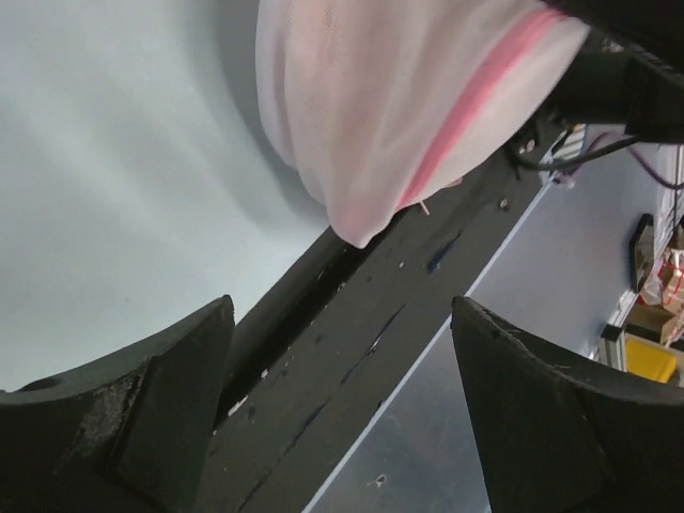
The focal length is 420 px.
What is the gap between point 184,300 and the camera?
8.73 inches

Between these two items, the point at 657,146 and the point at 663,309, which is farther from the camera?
the point at 663,309

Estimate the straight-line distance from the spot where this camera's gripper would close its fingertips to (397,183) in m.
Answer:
0.059

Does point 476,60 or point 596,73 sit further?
point 596,73

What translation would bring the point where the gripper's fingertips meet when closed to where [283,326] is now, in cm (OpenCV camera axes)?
(-3.9, 2.6, 12.3)

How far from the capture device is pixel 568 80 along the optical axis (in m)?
0.372

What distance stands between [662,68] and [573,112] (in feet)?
0.757

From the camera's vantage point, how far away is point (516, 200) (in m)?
0.401

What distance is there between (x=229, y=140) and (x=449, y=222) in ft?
0.653

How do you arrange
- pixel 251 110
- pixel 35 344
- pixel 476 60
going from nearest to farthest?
1. pixel 476 60
2. pixel 35 344
3. pixel 251 110

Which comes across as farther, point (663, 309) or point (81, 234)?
point (663, 309)

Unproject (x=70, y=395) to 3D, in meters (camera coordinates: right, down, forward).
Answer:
(-0.044, 0.022, 0.067)

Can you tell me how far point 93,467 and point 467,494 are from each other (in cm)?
54.4

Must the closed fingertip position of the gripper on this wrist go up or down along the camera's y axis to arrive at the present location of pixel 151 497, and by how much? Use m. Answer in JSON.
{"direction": "down", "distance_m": 0.032}

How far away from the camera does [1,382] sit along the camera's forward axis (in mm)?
178

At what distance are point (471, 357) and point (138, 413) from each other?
9.0 centimetres

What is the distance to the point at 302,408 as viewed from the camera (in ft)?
0.958

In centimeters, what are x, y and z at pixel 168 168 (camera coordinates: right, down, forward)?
(-8.5, -4.4, 20.0)

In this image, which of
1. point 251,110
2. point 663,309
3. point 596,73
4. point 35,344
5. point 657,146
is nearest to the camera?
point 35,344

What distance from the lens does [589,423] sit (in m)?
0.066

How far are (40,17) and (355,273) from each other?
0.210 meters

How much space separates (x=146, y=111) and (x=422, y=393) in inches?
12.56

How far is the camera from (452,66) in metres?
0.158

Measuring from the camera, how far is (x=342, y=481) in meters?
0.342

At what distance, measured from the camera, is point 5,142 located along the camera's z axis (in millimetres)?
160

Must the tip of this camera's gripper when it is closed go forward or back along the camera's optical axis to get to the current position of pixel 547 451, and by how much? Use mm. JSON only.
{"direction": "back", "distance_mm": 70}

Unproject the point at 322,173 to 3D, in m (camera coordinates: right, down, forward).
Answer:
(-0.011, -0.040, 0.193)
